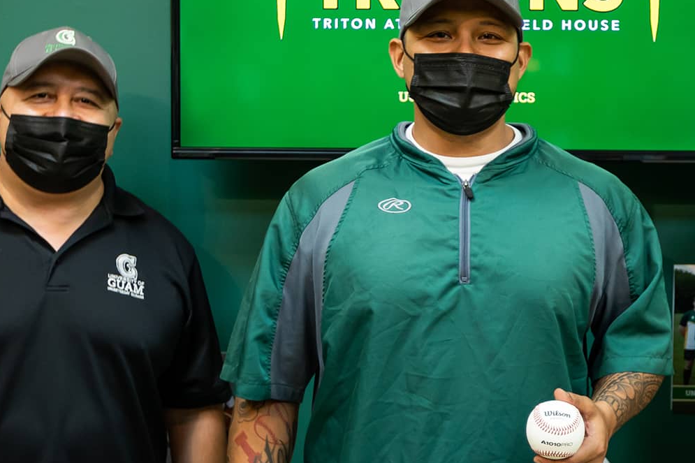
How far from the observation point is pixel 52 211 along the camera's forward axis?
215 centimetres

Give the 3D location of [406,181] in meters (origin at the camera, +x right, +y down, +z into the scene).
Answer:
(0.11, -0.09, 1.74)

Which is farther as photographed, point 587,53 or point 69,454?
point 587,53

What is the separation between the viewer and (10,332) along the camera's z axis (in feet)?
6.55

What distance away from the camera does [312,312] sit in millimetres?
1767

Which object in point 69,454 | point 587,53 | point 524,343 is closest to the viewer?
point 524,343

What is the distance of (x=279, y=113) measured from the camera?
2489mm

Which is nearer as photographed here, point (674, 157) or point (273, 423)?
point (273, 423)

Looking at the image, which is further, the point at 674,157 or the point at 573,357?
the point at 674,157

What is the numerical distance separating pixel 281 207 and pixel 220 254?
0.83 metres

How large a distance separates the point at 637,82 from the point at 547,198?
0.83 meters

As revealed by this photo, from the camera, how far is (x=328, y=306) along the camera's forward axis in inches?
66.9

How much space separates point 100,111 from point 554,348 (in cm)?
116

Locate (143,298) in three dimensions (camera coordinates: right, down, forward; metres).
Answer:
(-0.42, 0.14, 2.10)

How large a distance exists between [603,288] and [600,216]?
0.13 meters

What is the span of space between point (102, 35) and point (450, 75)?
1.29 metres

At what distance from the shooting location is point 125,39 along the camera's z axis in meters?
2.66

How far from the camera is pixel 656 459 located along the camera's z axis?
2.44m

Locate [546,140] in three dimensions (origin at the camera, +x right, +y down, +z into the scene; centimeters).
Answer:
(50, -23, 238)

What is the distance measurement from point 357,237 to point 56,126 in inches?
30.3

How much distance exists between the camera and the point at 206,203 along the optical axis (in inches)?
103

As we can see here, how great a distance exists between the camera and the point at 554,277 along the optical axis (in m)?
1.63

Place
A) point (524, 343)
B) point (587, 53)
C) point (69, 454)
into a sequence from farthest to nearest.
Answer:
point (587, 53), point (69, 454), point (524, 343)
